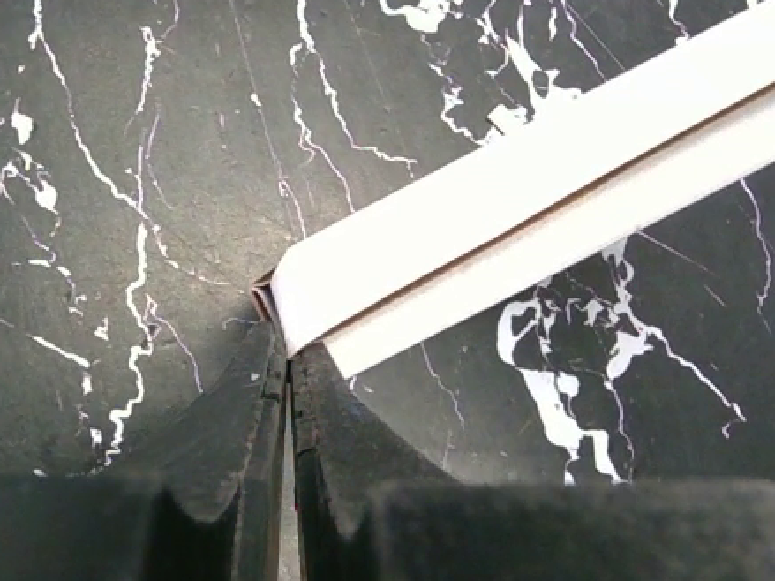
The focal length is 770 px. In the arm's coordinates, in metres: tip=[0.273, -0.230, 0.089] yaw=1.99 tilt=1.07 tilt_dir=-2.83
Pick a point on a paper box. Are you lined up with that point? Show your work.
Paper box: at (606, 161)
Spot straight below the gripper: (239, 364)
Offset right in the picture ≈ 0.058 m
Offset up in the picture ≈ 0.035 m
Picture right, in the arm's axes = (cos(yaw), sin(yaw)) = (cos(1.99), sin(1.99)) = (-0.407, 0.913)
Picture up, in the arm's axes = (-sin(yaw), cos(yaw)) = (-0.913, -0.407)
Move = offset right × picture right + offset up × picture up = 0.058 × (-0.407, 0.913) + 0.035 × (-0.913, -0.407) = (-0.056, 0.039) m
Goal = tip + move = (0.273, -0.230) + (-0.056, 0.039) = (0.217, -0.191) m
Length of the move = √((-0.056)² + 0.039²) = 0.068 m
Lined up (within 0.02 m)? 0.068 ≥ 0.02, so no
